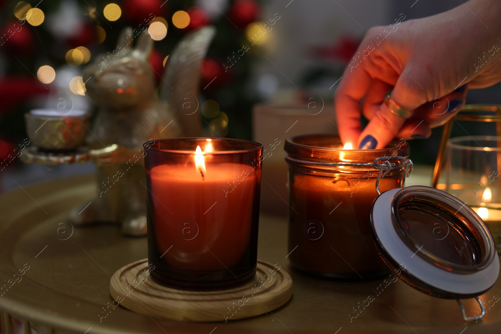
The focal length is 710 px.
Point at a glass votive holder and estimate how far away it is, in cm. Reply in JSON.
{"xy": [202, 211], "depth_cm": 43.7}
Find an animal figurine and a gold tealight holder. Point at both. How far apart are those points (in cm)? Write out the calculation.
Animal figurine: pixel (137, 121), depth ≈ 59.3 cm
Gold tealight holder: pixel (57, 128), depth ≈ 55.3 cm
Difference across the image ≈ 5.7 cm
Depth difference = 59.3 − 55.3 = 4.0 cm
Distance = √(difference across the image² + depth difference²) = √(5.7² + 4.0²) = 7.0 cm
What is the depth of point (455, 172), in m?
0.599
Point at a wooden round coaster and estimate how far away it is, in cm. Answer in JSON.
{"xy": [200, 302], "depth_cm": 42.4}
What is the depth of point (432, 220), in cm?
46.7
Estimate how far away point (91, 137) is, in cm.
60.1
